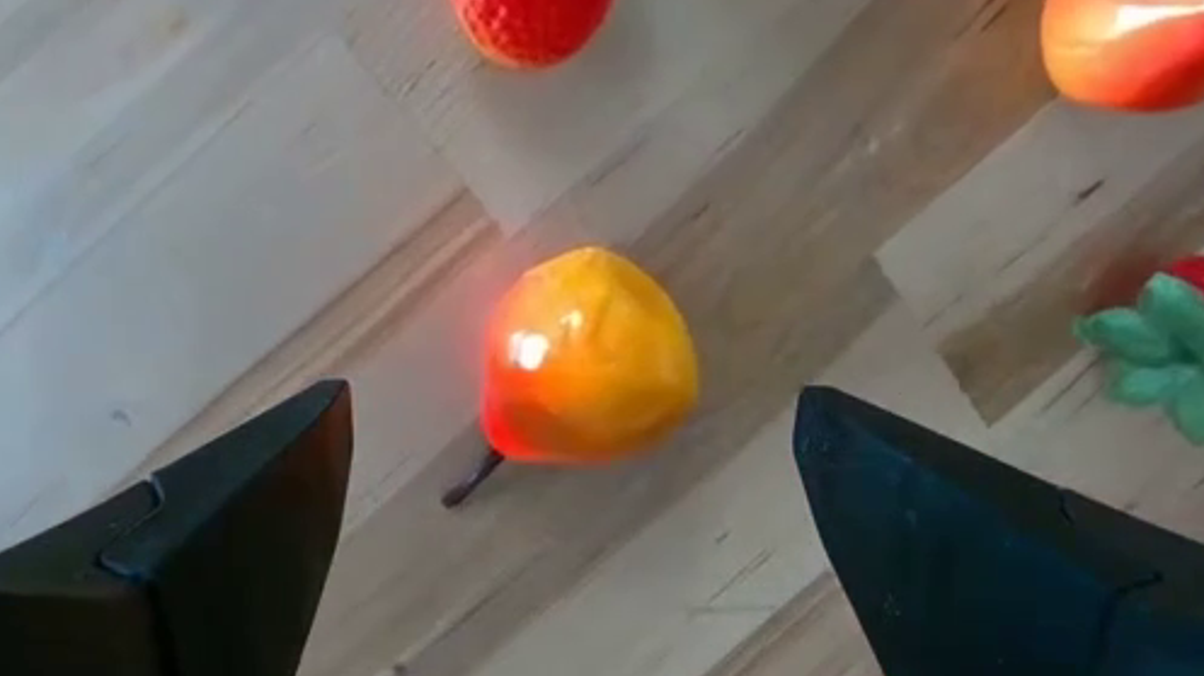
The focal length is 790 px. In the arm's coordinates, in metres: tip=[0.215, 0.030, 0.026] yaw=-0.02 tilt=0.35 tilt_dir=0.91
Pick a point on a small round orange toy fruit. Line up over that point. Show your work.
Small round orange toy fruit: at (587, 345)
Where the gripper would land: (571, 429)
Error right in the image ~ 0.001 m
Error up in the image ~ 0.012 m
Image right, in the arm's axes = (cos(yaw), sin(yaw)) = (cos(-0.02), sin(-0.02)) = (1.000, -0.020)
Image up, in the arm's axes = (-sin(yaw), cos(yaw)) = (0.020, 1.000)
Move = error right * image right + error up * image up = 0.001 * (1.000, -0.020) + 0.012 * (0.020, 1.000) = (0.001, 0.012) m
Target = tip + move = (0.215, 0.030) + (0.001, 0.012) = (0.216, 0.042) m
Distance to move = sqrt(0.001**2 + 0.012**2) = 0.012 m
Lined up already (within 0.02 m)? 0.012 < 0.02, so yes
